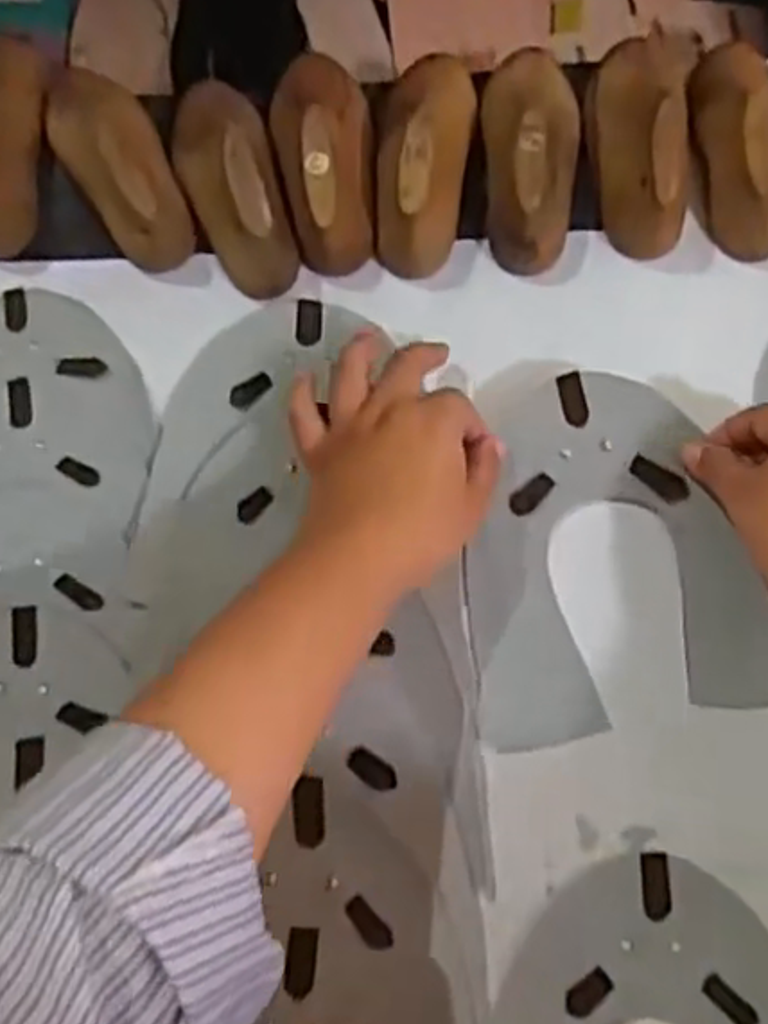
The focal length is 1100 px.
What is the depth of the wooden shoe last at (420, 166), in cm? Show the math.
Endpoints: (429, 56), (422, 279)
True size: about 11.5 cm
Apparent size = sqrt((429 - 422)^2 + (279 - 56)^2) = 223 px
Depth = focal length * true size / apparent size = 1100 * 11.5 / 223 = 56.7 cm
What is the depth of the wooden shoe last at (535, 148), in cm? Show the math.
Endpoints: (530, 48), (530, 275)
True size: about 11.7 cm
Apparent size = 275 - 48 = 227 px
Depth = focal length * true size / apparent size = 1100 * 11.7 / 227 = 56.7 cm
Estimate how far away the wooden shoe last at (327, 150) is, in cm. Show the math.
Endpoints: (306, 53), (350, 274)
True size: about 11.7 cm
Apparent size = sqrt((350 - 306)^2 + (274 - 53)^2) = 225 px
Depth = focal length * true size / apparent size = 1100 * 11.7 / 225 = 57.2 cm
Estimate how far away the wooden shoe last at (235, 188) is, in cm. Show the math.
Endpoints: (200, 81), (260, 300)
True size: about 11.6 cm
Apparent size = sqrt((260 - 200)^2 + (300 - 81)^2) = 227 px
Depth = focal length * true size / apparent size = 1100 * 11.6 / 227 = 56.2 cm
